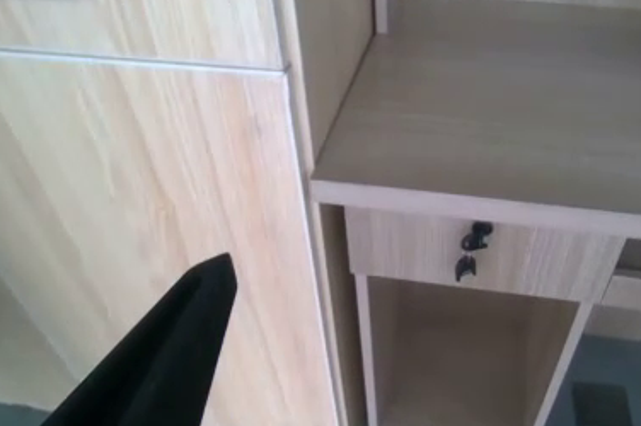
[request] depth of the keyed drawer at pixel (539, 263)
Roughly is fine.
[reply] Approx. 600 millimeters.
[request] How long do you think the keyed drawer at pixel (539, 263) is? Roughly is fine.
[reply] Approx. 284 millimeters.
